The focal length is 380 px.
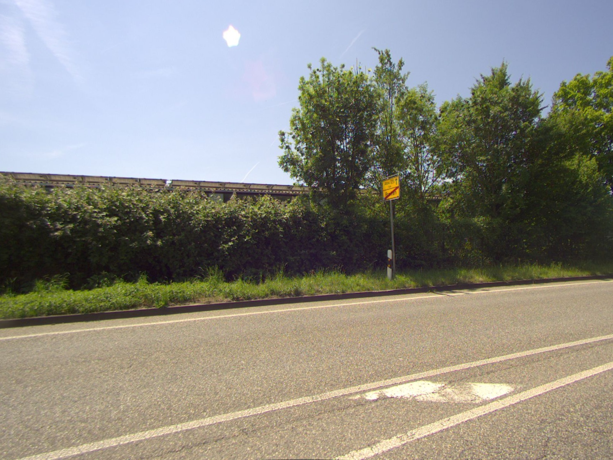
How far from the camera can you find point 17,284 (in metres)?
9.25

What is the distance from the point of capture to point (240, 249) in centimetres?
1091

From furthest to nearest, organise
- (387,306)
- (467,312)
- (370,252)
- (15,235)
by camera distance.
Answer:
(370,252) → (15,235) → (387,306) → (467,312)

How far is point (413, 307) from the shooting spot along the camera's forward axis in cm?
760

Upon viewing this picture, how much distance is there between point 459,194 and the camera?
18640 millimetres

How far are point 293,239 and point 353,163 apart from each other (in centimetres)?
364

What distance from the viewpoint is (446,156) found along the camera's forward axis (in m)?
18.8

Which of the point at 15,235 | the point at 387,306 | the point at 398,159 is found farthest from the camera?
the point at 398,159

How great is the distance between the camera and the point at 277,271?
447 inches

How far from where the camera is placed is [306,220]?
12650mm

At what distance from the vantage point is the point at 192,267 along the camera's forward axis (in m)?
10.1

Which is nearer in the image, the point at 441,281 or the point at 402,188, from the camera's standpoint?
the point at 441,281

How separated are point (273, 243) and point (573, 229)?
1751cm

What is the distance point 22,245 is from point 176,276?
144 inches

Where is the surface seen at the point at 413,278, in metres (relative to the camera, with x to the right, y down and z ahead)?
(2.98, 1.30, 10.46)

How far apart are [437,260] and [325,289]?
806cm

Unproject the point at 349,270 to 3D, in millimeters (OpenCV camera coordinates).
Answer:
(1374, 1271, 12214)

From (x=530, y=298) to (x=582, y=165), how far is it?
1531 cm

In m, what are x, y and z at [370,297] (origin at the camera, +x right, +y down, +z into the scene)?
(1.50, 1.53, 8.88)

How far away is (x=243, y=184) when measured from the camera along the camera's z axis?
26333 millimetres

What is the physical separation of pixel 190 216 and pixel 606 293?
10.8 meters

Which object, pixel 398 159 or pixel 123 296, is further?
pixel 398 159

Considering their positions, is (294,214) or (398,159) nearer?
(294,214)
